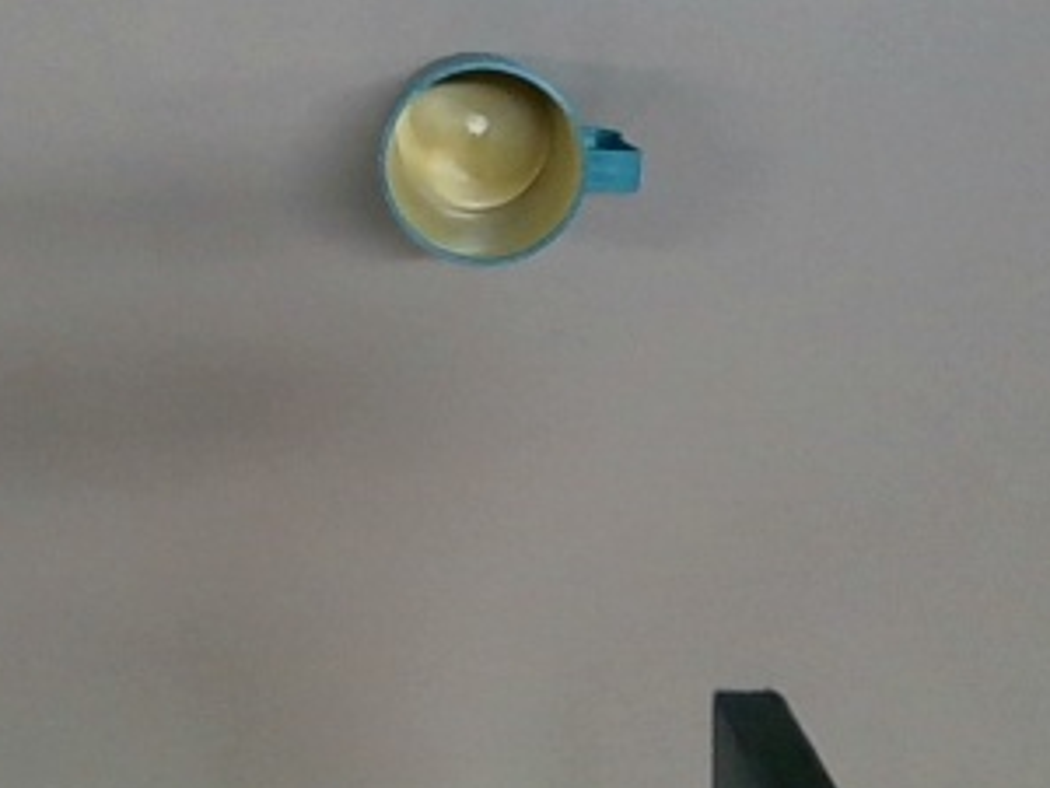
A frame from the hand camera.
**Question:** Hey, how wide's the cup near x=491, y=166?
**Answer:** 9.6 cm

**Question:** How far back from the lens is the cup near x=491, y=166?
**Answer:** 63.0 cm

